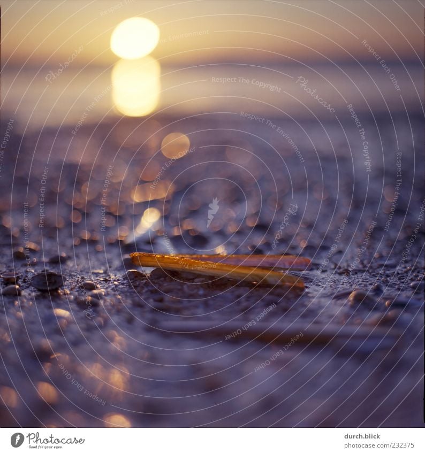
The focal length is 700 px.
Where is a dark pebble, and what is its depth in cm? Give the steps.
Pixel: (47, 281)
Edge pixels: (31, 282), (65, 279)
Apparent span = √((65 − 31)² + (282 − 279)²) = 34 px
Real span ≈ 2.4 cm
Depth = focal length × real span / apparent span = 700 × 2.4 / 34 = 49.4 cm
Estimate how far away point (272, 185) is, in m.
0.654
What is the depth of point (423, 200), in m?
0.593
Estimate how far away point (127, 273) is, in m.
0.508
